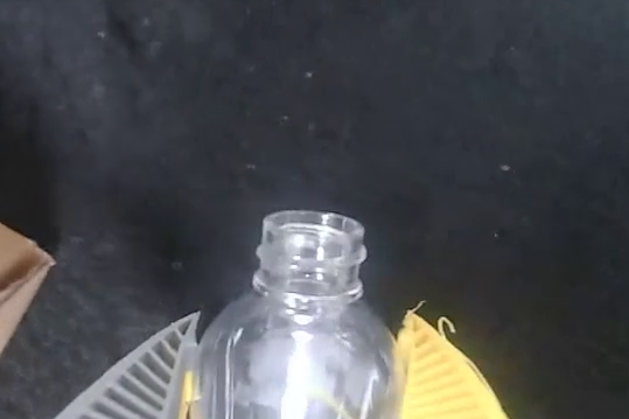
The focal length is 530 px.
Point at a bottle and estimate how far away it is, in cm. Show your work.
Pixel: (282, 377)
Edges: (195, 376), (393, 379)
Apparent size = √((393 - 195)² + (379 - 376)²) = 198 px
Physical size ≈ 4.1 cm
Depth = focal length · physical size / apparent size = 530 · 4.1 / 198 = 11.0 cm
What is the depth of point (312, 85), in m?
0.115
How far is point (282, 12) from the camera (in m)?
0.111
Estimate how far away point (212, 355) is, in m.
0.113
